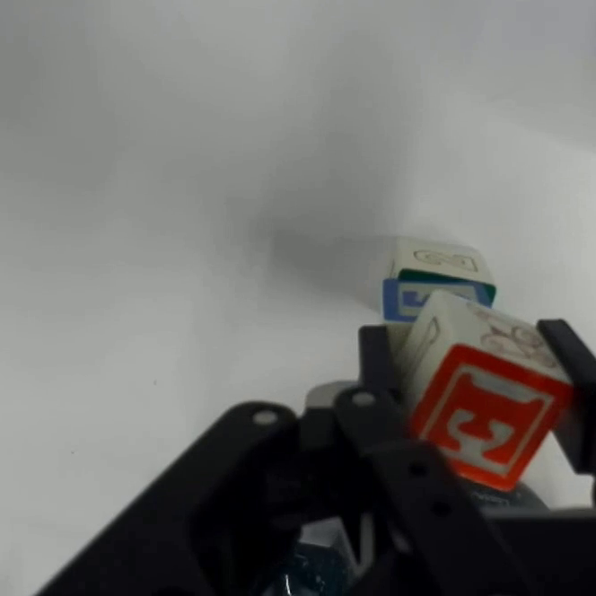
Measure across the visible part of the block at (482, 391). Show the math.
Real span ≈ 3.6 cm
Endpoints: (410, 343), (547, 435)
Apparent span = √((547 − 410)² + (435 − 343)²) = 165 px
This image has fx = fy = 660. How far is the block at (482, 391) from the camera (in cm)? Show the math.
Distance from the camera = focal length × real span ÷ apparent span = 660 × 3.6 ÷ 165 = 14.4 cm
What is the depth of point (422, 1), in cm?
19.5
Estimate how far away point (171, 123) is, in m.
0.211
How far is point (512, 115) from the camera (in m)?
0.208
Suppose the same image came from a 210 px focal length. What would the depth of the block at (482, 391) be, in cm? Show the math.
Distance from the camera = focal length × real span ÷ apparent span = 210 × 3.6 ÷ 165 = 4.6 cm
